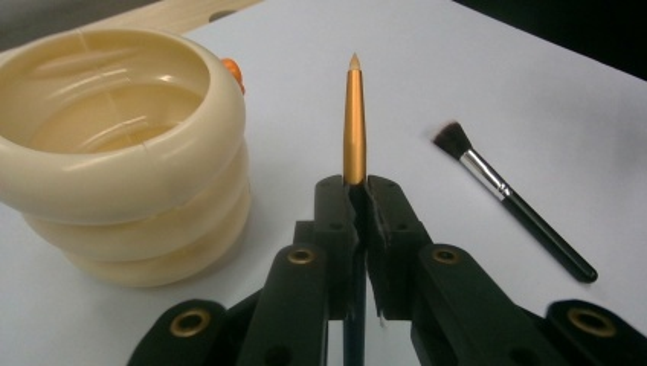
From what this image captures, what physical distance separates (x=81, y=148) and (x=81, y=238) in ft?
0.215

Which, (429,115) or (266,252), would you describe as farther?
(429,115)

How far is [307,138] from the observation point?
0.860ft

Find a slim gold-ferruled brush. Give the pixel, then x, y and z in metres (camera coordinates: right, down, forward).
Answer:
[353,121], at (0.008, -0.016, 0.086)

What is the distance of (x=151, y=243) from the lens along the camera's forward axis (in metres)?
0.141

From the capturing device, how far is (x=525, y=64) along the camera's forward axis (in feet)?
1.243

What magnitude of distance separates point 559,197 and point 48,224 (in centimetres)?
32.4

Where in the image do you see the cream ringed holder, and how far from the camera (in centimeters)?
(115, 153), 11.0 centimeters

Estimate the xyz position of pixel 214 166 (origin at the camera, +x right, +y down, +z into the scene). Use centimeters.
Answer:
(-4.4, -0.7, 13.4)

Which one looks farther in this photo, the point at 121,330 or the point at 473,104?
the point at 473,104

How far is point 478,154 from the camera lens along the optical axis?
0.858 feet

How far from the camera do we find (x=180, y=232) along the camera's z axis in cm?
14.6

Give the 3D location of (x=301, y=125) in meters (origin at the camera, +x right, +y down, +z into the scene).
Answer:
(-0.018, -0.047, 0.269)

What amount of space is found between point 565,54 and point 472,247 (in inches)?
13.30

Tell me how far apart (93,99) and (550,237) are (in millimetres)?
291

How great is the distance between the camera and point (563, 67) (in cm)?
38.5

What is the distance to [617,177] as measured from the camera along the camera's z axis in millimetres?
286

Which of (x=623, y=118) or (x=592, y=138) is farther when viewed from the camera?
(x=623, y=118)

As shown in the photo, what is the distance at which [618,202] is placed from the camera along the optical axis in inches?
10.54
